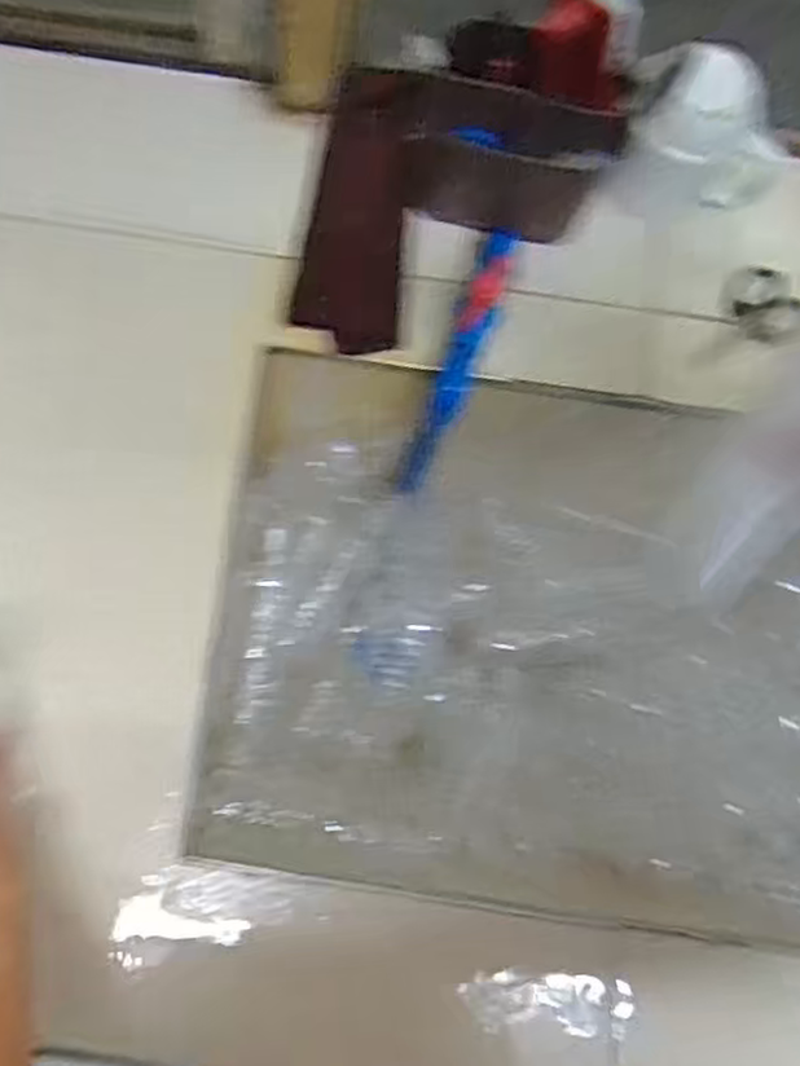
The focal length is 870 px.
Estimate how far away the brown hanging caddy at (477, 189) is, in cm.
66.3
